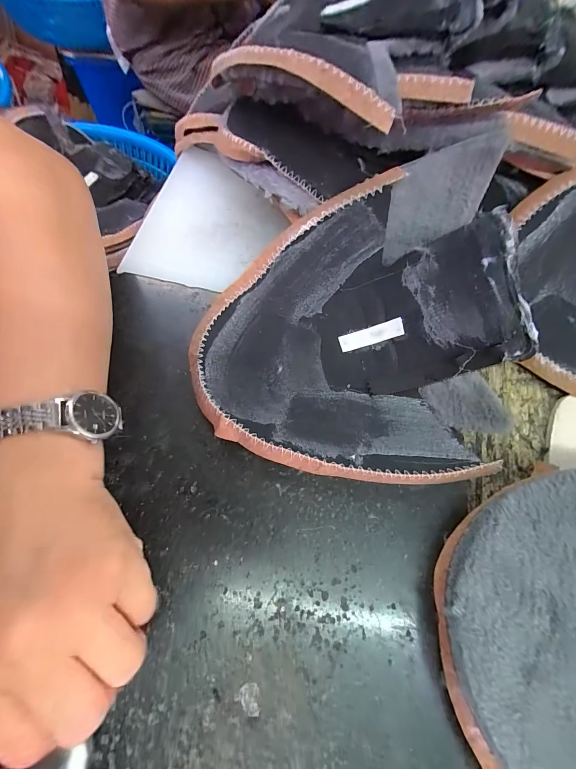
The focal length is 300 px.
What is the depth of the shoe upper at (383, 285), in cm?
21.4
